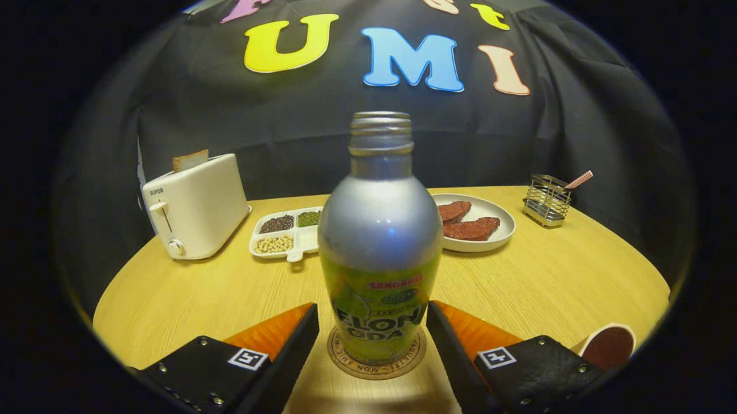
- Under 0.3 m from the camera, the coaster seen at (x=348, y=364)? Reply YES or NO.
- YES.
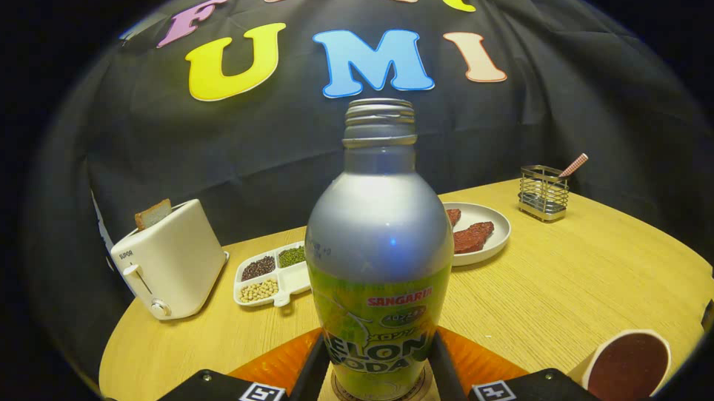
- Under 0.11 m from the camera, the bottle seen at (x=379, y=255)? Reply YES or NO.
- YES.
